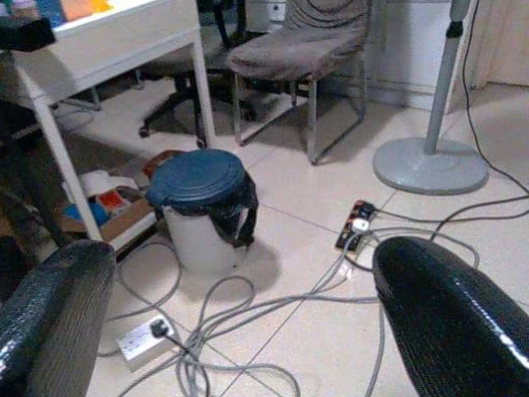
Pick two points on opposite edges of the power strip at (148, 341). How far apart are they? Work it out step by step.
Real span ≈ 8.5 cm
Endpoints: (139, 327), (157, 356)
Apparent span = √((157 − 139)² + (356 − 327)²) = 34 px
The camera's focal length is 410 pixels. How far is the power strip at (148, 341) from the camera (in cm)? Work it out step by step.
Distance from the camera = focal length × real span / apparent span = 410 × 8.5 / 34 = 102.5 cm
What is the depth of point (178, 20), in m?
1.058
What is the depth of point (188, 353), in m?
0.973
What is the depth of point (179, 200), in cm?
97.8
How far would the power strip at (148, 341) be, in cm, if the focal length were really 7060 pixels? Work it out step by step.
Distance from the camera = focal length × real span / apparent span = 7060 × 8.5 / 34 = 1765.0 cm
